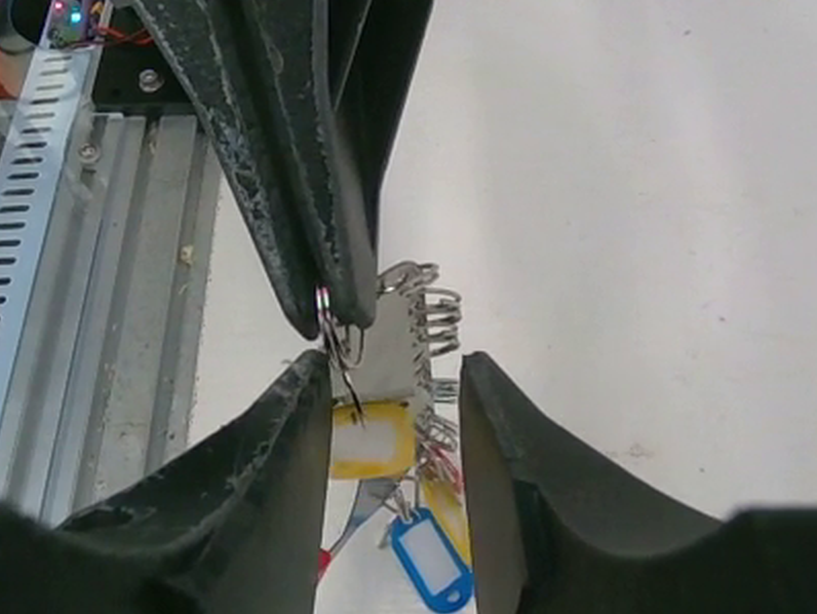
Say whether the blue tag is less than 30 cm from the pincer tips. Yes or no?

yes

